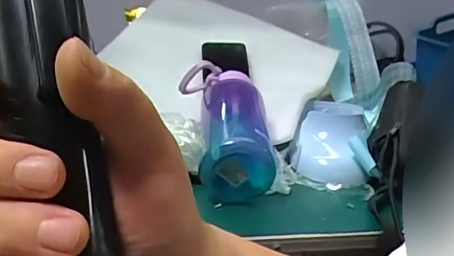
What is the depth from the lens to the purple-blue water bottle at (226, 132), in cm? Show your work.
Edges: (208, 60), (241, 202)
True size across the view: about 18.4 cm
Size in the image = sqrt((241 - 208)^2 + (202 - 60)^2) = 146 px
Focal length: about 460 px
Distance = focal length * true size / size in the image = 460 * 18.4 / 146 = 58.0 cm
